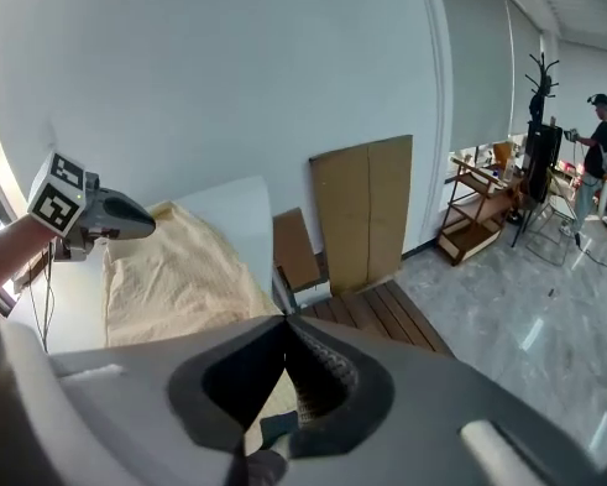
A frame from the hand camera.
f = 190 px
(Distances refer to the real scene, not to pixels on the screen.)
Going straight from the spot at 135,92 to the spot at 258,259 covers 76.9 cm.
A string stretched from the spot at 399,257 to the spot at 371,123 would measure 102.2 cm.
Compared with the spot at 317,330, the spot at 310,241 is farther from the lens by 96.4 cm.
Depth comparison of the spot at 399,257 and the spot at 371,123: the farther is the spot at 399,257.
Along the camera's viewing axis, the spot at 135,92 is 37.8 cm out.
